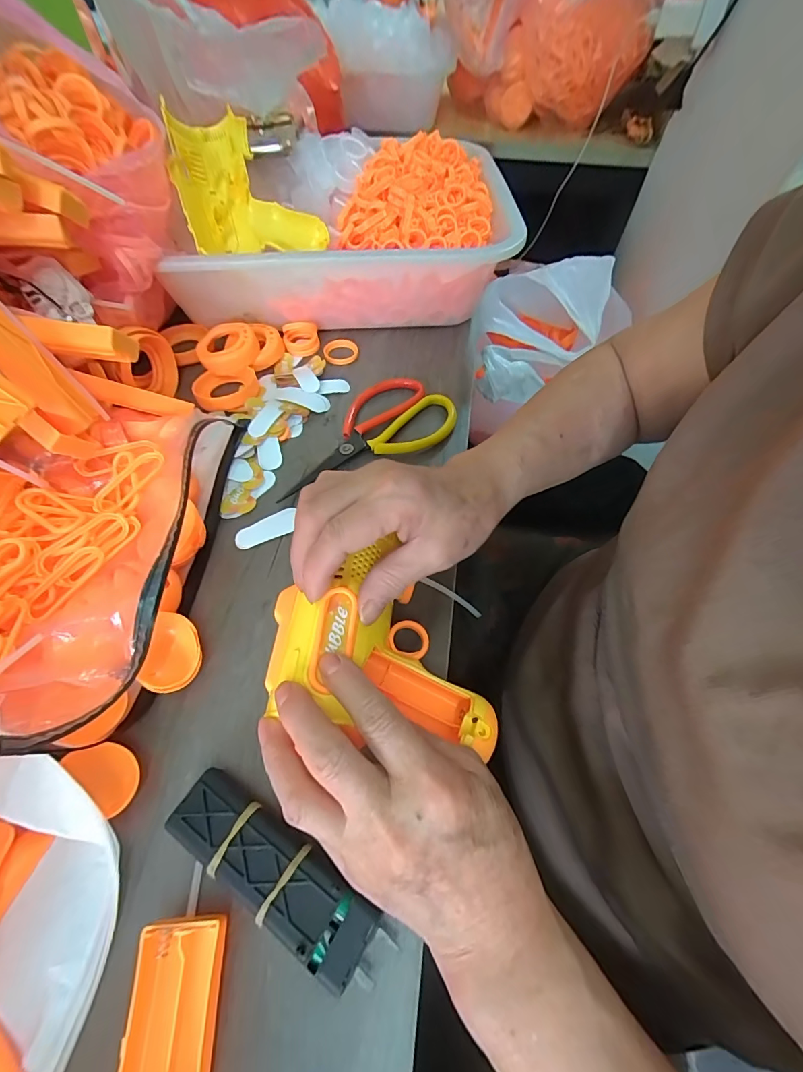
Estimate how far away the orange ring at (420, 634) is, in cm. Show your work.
Edge pixels: (387, 640), (429, 640)
Physical size ≈ 2.5 cm
Apparent size = 429 - 387 = 42 px
Focal length ≈ 420 px
Distance = focal length × physical size / apparent size = 420 × 2.5 / 42 = 25.0 cm
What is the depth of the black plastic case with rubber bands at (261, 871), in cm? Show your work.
Edge pixels: (180, 801), (370, 980)
Physical size ≈ 12.5 cm
Apparent size = √((370 - 180)² + (980 - 801)²) = 261 px
Distance = focal length × physical size / apparent size = 420 × 12.5 / 261 = 20.1 cm
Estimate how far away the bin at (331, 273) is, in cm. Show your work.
Edge pixels: (193, 321), (514, 199)
Physical size ≈ 36.6 cm
Apparent size = √((514 - 193)² + (321 - 199)²) = 343 px
Distance = focal length × physical size / apparent size = 420 × 36.6 / 343 = 44.8 cm
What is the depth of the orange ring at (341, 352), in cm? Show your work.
Edge pixels: (323, 352), (359, 352)
Physical size ≈ 3.8 cm
Apparent size = 359 - 323 = 36 px
Distance = focal length × physical size / apparent size = 420 × 3.8 / 36 = 44.3 cm
